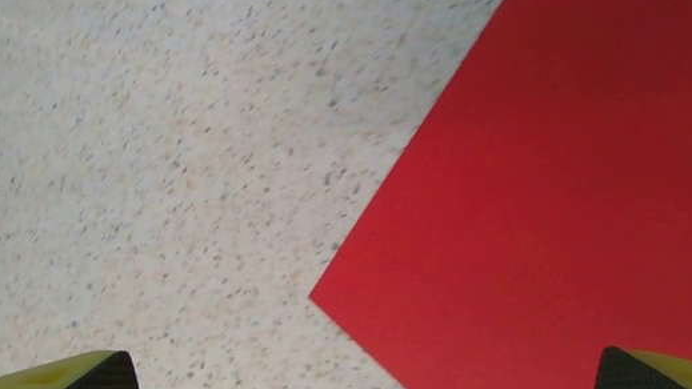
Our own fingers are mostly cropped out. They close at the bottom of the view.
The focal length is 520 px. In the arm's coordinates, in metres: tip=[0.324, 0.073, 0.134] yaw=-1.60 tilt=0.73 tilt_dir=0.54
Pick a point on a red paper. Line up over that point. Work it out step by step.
Red paper: at (584, 197)
Going straight down, the gripper lands at: (506, 307)
Offset right in the image ≈ 0.031 m
Offset up in the image ≈ 0.041 m
Image right, in the arm's axes = (cos(yaw), sin(yaw)) = (cos(-1.60), sin(-1.60)) = (-0.029, -1.000)
Image up, in the arm's axes = (-sin(yaw), cos(yaw)) = (1.000, -0.029)
Move = offset right × image right + offset up × image up = 0.031 × (-0.029, -1.000) + 0.041 × (1.000, -0.029) = (0.040, -0.032) m
New position = tip + move = (0.324, 0.073) + (0.040, -0.032) = (0.364, 0.041) m
Length of the move = √(0.040² + (-0.032)²) = 0.051 m
Lined up to begin with (within 0.02 m)? 0.051 ≥ 0.02, so no
